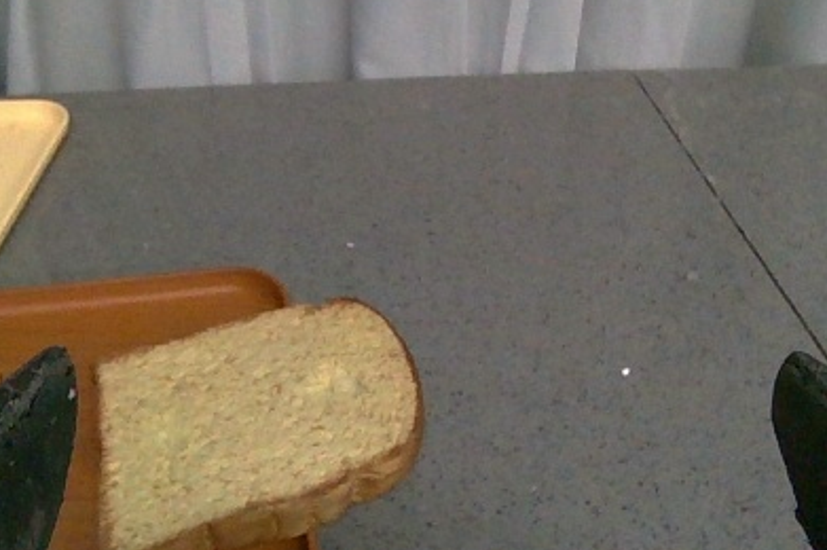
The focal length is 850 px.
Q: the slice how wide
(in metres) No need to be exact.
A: 0.14
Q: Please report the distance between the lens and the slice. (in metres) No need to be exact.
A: 0.36
